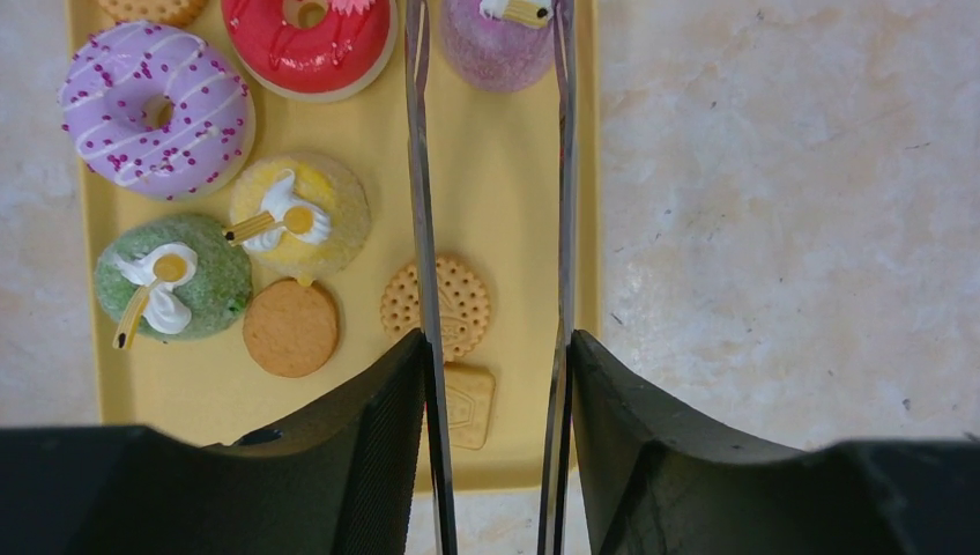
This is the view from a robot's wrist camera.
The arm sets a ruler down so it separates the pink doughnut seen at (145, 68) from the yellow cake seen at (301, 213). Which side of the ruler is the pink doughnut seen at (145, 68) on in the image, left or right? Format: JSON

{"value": "left"}

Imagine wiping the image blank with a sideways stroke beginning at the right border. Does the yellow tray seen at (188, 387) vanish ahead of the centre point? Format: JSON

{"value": "no"}

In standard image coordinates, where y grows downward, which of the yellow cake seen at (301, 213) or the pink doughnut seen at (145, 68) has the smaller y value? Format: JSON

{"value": "the pink doughnut"}

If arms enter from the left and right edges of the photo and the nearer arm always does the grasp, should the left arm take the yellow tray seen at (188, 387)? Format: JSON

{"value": "yes"}

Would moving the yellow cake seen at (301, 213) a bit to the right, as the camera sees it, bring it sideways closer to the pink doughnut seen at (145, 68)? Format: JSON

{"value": "no"}

